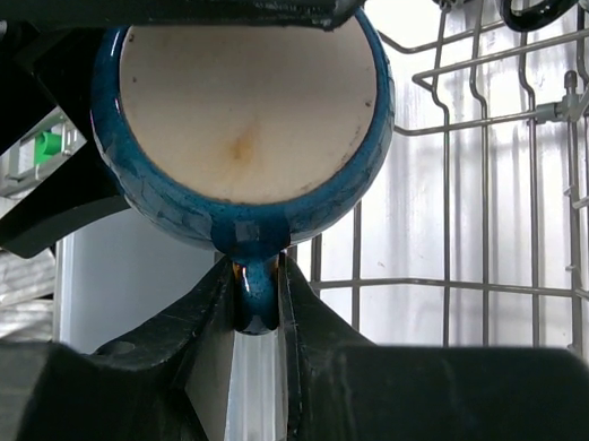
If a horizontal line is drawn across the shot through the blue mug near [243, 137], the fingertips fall below it.
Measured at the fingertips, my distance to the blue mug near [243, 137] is 5.3 centimetres.
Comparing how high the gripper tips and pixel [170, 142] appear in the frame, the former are lower.
